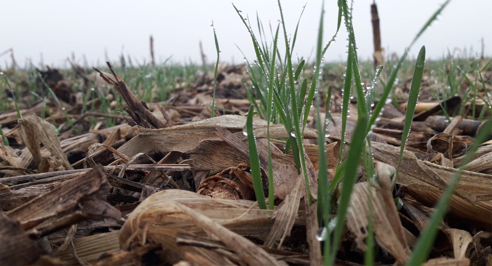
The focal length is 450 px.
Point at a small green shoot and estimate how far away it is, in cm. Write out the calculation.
Position in the image: (412, 101)
Edge pixels: (395, 177), (423, 45)
Size in pixels = sqrt((423 - 395)^2 + (177 - 45)^2) = 135 px
Physical size: about 7.9 cm
Depth = focal length * physical size / size in pixels = 450 * 7.9 / 135 = 26.3 cm
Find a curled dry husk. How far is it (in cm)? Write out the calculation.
Position in the image: (199, 223)
Edge pixels: (125, 221), (301, 223)
Size in pixels = sqrt((301 - 125)^2 + (223 - 221)^2) = 176 px
Physical size: about 9.2 cm
Depth = focal length * physical size / size in pixels = 450 * 9.2 / 176 = 23.5 cm
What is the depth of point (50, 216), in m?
0.24
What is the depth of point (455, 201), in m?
0.28
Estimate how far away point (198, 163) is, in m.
0.33
